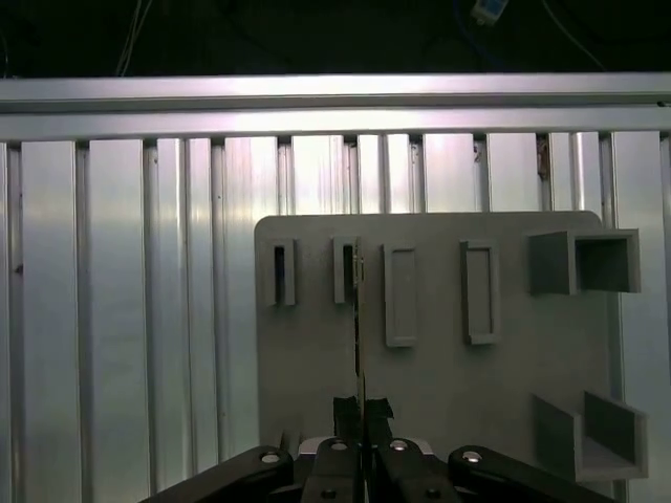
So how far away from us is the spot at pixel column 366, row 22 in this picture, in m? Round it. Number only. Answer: 1.08
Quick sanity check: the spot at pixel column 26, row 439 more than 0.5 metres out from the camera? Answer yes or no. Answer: No
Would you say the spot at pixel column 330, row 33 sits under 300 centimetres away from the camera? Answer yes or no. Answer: Yes
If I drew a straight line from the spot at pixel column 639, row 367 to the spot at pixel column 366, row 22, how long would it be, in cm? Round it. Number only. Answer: 108
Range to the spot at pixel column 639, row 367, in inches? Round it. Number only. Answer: 10
